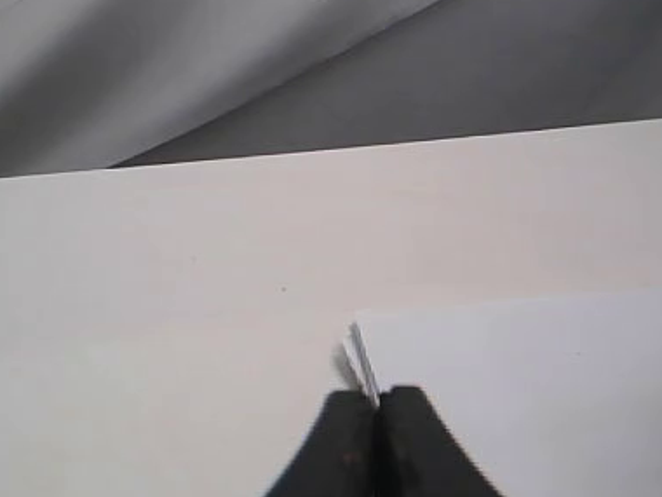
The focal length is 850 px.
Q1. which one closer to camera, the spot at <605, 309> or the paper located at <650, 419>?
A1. paper located at <650, 419>

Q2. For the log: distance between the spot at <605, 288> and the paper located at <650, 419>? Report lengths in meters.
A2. 0.122

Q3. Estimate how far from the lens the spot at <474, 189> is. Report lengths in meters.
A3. 0.646

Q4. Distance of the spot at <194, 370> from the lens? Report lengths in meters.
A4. 0.463

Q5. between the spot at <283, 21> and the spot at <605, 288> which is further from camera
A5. spot at <283, 21>

